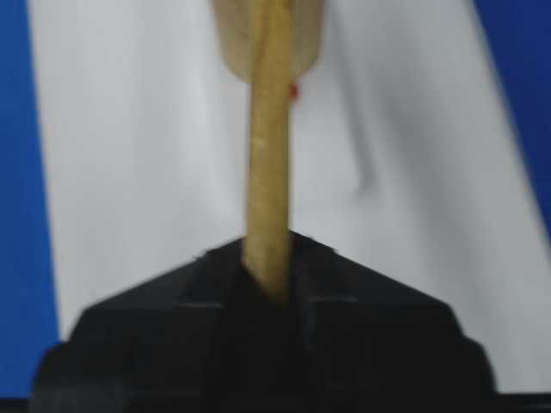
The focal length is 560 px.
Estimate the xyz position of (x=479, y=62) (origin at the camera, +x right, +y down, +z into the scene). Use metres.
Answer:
(0.111, -0.082, 0.299)

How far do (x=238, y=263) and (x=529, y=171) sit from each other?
0.732 feet

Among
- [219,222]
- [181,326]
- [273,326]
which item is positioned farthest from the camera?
[219,222]

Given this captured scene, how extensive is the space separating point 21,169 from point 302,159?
0.139 m

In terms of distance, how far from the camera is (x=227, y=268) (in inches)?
4.19

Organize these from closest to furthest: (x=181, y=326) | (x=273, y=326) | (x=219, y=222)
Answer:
1. (x=181, y=326)
2. (x=273, y=326)
3. (x=219, y=222)

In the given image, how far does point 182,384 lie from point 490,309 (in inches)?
8.97

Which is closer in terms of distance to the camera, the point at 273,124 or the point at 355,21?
the point at 273,124

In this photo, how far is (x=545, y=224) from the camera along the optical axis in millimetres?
276

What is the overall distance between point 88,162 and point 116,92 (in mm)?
40

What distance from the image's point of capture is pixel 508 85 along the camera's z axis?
0.296 metres

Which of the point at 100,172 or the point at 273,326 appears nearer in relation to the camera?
the point at 273,326

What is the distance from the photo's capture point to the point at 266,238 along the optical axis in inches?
4.68

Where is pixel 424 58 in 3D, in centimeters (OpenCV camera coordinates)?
(8.1, -8.3, 29.8)

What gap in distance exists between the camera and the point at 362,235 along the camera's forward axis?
0.272 metres

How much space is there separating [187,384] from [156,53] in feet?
0.837

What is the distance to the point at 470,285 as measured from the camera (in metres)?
0.266

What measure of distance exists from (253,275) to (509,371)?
0.186m

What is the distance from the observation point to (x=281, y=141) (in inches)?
4.86

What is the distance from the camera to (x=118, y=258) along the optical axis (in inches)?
10.43

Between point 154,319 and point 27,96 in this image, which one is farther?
point 27,96

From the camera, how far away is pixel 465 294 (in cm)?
26.5

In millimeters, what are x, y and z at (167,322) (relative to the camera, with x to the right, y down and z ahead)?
(-15, 15, 78)
